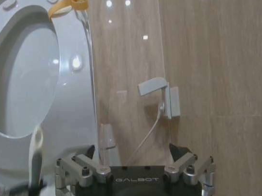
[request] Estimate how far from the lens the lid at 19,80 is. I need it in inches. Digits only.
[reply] 17.5
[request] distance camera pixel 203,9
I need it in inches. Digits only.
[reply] 15.3
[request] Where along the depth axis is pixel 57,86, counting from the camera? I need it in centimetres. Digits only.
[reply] 37.3
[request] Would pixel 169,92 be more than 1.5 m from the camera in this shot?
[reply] no
